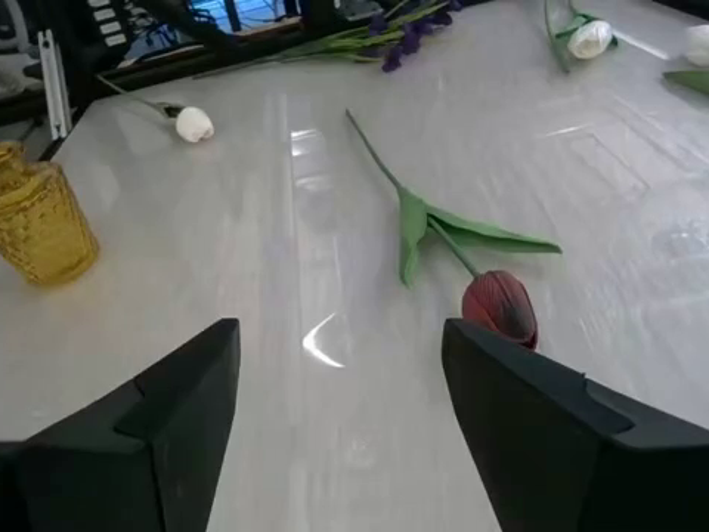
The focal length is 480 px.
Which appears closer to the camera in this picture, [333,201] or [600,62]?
[333,201]

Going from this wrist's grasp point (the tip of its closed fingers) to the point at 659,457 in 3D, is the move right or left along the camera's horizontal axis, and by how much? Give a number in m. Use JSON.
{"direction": "right", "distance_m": 0.032}

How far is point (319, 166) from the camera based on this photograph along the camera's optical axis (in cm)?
43.1

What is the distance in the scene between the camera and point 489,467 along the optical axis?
0.09 metres

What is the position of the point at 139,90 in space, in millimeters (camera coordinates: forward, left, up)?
(712, 332, 270)

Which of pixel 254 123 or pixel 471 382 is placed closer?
pixel 471 382

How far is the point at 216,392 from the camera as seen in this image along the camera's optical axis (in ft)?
0.27

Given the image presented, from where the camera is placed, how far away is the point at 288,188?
411mm

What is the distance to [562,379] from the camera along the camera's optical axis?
0.258ft

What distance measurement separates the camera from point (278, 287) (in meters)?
0.32

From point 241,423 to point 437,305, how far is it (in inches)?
5.09

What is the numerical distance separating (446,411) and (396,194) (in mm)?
191

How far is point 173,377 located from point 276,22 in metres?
0.76

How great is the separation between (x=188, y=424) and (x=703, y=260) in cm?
30.7

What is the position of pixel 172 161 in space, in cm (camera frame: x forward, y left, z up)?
(49.4, 19.3, 11.0)

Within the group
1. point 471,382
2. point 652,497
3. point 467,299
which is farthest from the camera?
point 467,299

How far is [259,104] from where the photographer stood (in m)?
0.58

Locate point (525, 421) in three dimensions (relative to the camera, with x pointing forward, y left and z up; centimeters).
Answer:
(7.8, -2.6, -2.4)

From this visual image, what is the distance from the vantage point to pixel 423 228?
32.2 cm

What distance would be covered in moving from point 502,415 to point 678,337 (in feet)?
0.70

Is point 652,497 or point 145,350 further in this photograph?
point 145,350

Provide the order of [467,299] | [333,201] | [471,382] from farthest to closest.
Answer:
[333,201]
[467,299]
[471,382]

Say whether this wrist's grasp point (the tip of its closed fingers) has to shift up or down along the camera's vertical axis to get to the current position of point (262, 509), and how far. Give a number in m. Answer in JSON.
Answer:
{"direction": "down", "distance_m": 0.091}

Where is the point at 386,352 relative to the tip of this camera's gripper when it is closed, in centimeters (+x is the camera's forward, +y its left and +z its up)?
(15.8, -1.7, -2.9)

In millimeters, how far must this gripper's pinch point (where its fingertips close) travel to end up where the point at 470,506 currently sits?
133

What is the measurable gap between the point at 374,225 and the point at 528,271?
0.362 feet

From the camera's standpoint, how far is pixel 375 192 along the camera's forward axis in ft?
1.26
